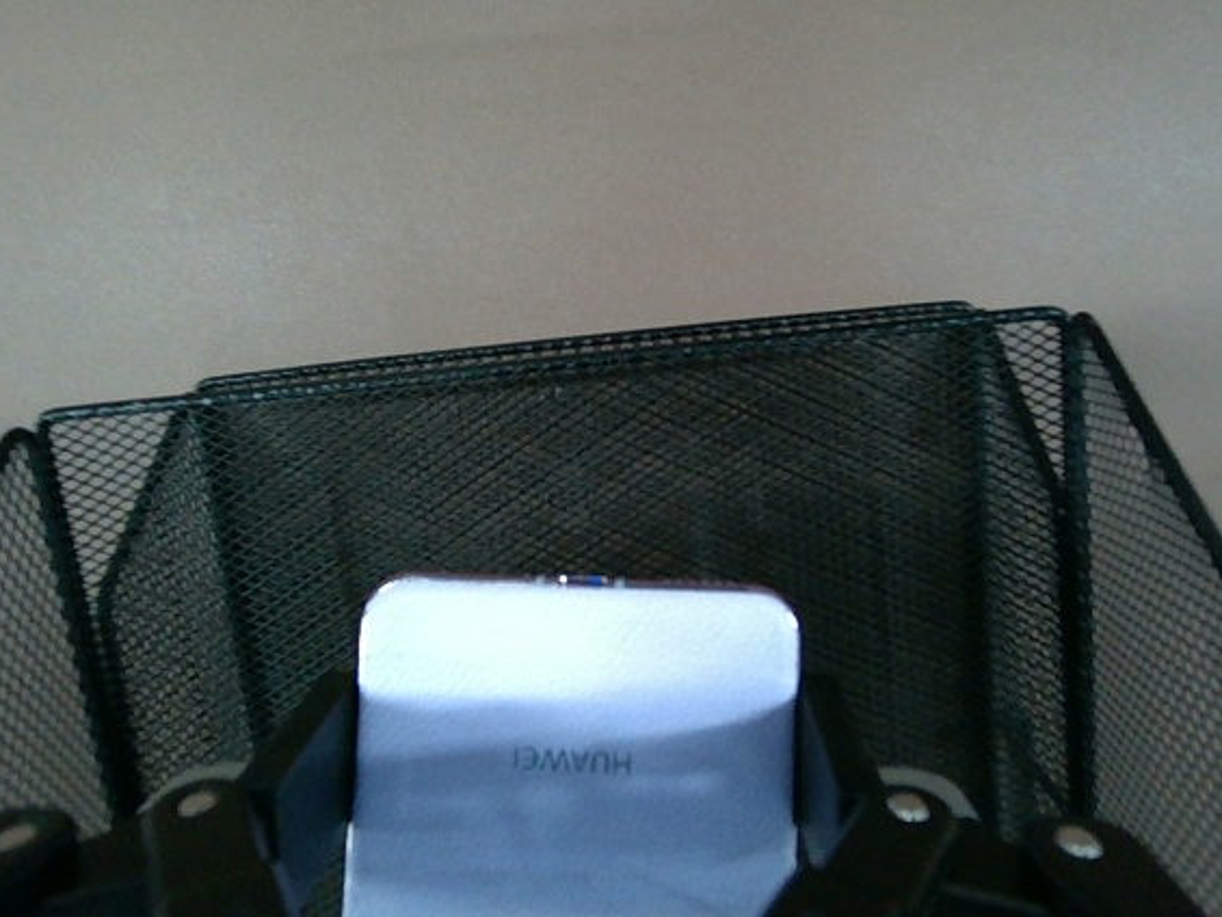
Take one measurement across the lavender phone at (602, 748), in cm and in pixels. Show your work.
Actual size ≈ 7.2 cm
Opposite edges: (355, 746), (794, 751)
Size in pixels = sqrt((794 - 355)^2 + (751 - 746)^2) = 439 px
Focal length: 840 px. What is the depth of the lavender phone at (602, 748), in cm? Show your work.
Depth = focal length * actual size / size in pixels = 840 * 7.2 / 439 = 13.8 cm
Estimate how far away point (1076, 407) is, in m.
0.193
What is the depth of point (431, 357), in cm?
25.7
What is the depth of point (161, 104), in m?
0.252
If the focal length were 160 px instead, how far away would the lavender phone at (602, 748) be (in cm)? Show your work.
Depth = focal length * actual size / size in pixels = 160 * 7.2 / 439 = 2.6 cm
